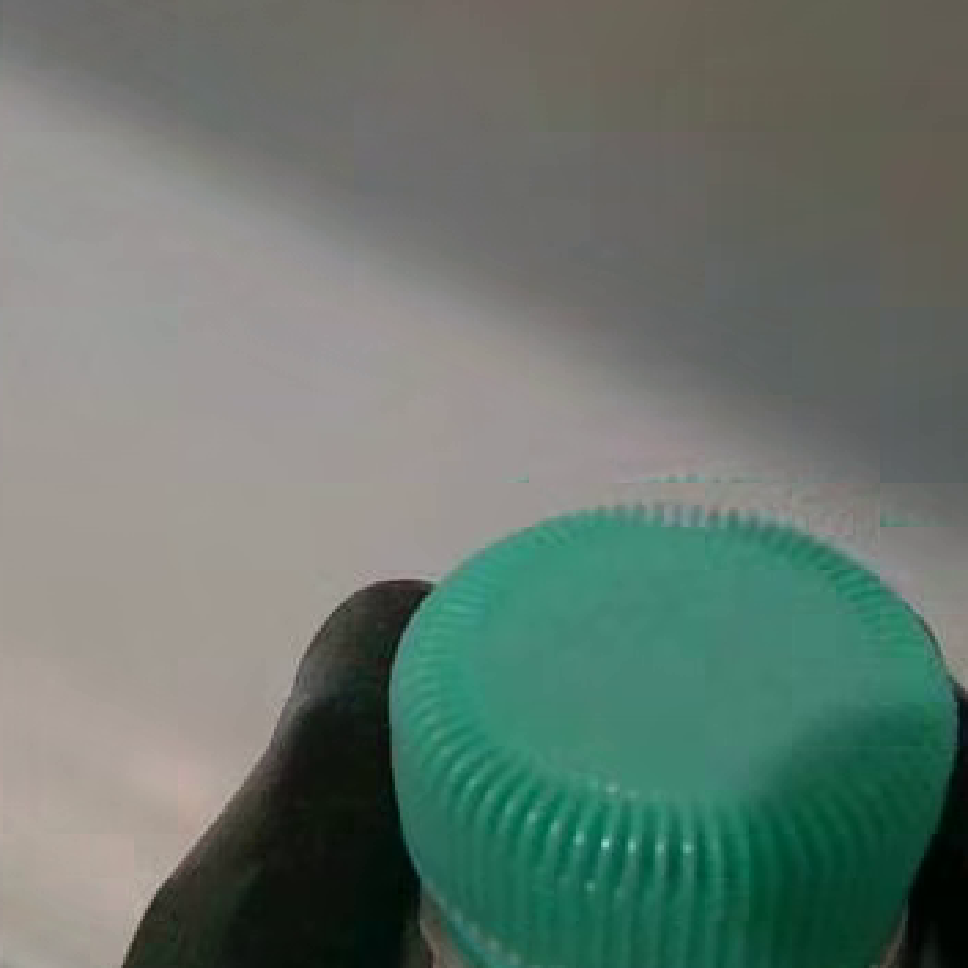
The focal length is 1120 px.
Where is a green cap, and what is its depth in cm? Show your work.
Position in the image: (673, 722)
Edges: (398, 784), (944, 784)
Apparent span = 944 - 398 = 546 px
Physical span ≈ 3.1 cm
Depth = focal length · physical span / apparent span = 1120 · 3.1 / 546 = 6.4 cm
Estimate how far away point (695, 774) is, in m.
0.061
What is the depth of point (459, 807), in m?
0.060
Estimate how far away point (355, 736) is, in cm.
6.7
